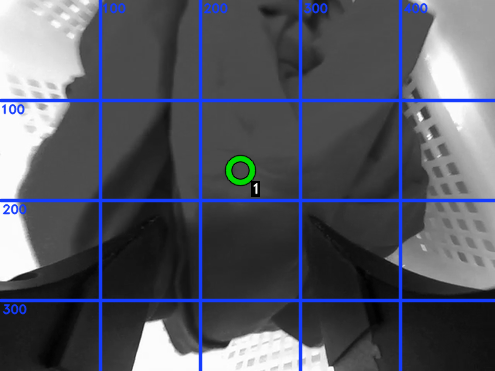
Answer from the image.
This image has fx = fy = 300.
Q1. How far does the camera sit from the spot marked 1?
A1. 5.3 in.

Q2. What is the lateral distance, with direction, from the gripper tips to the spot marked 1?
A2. 0.1 in to the right.

